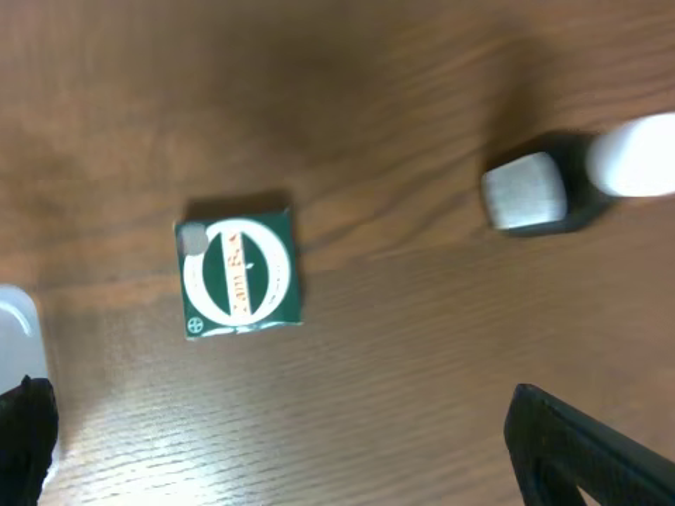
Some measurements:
The green Zam-Buk box at (235, 250) to the white cap at (657, 156), how far? Answer in a sentence.
I get 18.3 centimetres.

For a 3 centimetres opening, is the green Zam-Buk box narrow enough?
No.

which is nearer, the white cap or the bottle
Answer in a sentence.
That's the white cap.

For this image, determine the depth of the green Zam-Buk box. Answer in a sentence.
It's about 24.1 centimetres away.

